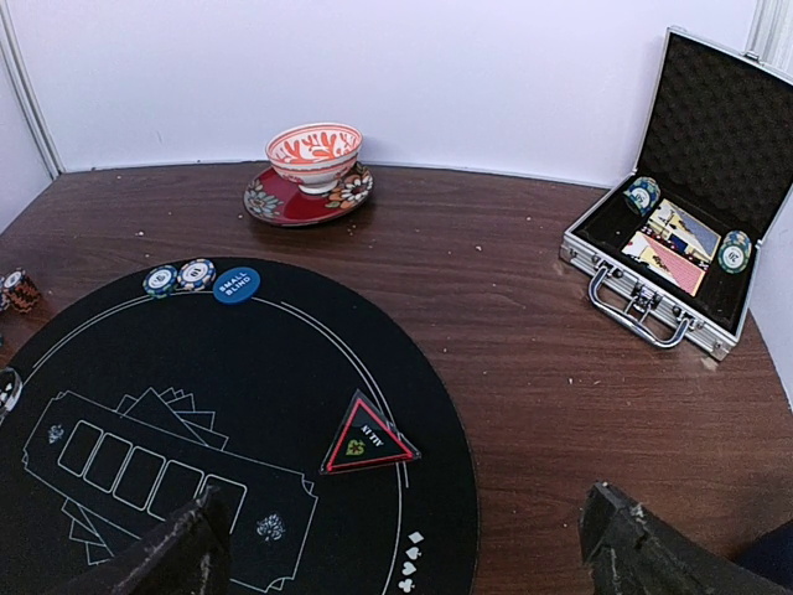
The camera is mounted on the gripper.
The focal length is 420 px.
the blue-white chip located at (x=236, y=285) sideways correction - Left 0.163 m
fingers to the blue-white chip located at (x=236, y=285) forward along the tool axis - 0.292 m
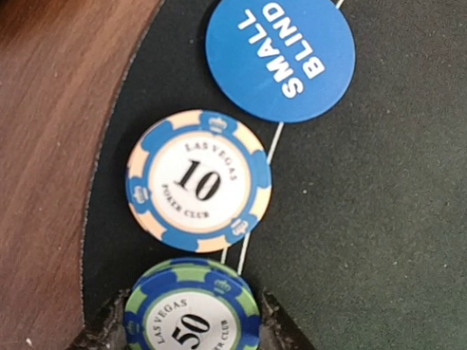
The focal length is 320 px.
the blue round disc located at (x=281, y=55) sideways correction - Right 0.027 m
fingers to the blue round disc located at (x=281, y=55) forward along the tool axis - 0.033 m
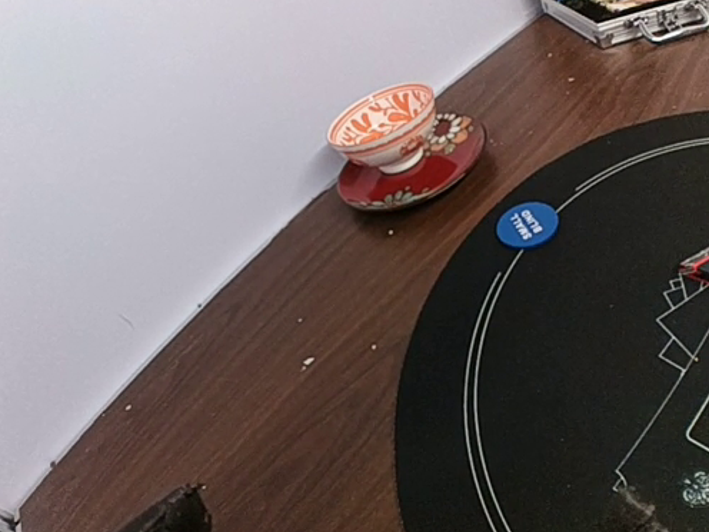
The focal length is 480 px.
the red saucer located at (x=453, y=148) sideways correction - Right 0.049 m
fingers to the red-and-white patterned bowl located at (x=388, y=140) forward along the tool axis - 0.367 m
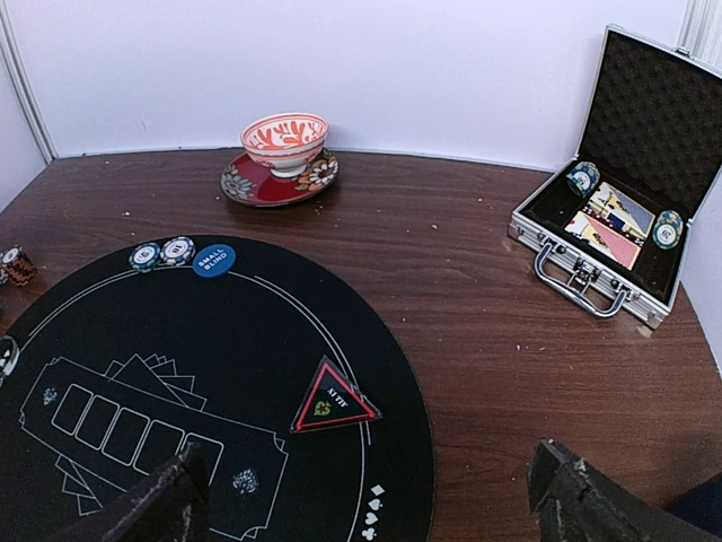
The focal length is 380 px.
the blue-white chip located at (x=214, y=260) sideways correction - Left 0.163 m
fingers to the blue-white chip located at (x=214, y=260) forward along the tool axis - 0.293 m
